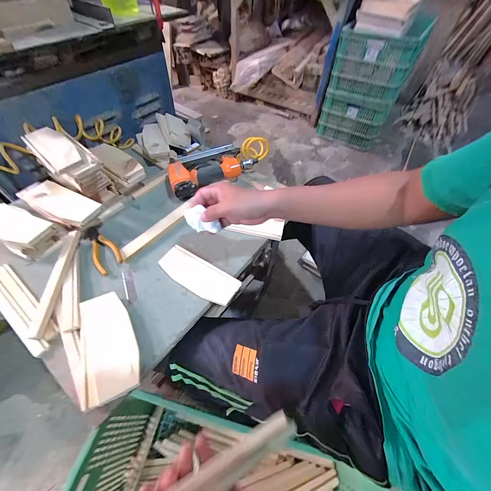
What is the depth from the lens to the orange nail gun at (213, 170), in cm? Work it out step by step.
Edges: (174, 195), (258, 157)
Actual span across the line of sight ≈ 27.4 cm
Apparent span = sqrt((258 - 174)^2 + (195 - 157)^2) = 92 px
Focal length ≈ 230 px
Distance from the camera = focal length * actual span / apparent span = 230 * 27.4 / 92 = 68.5 cm
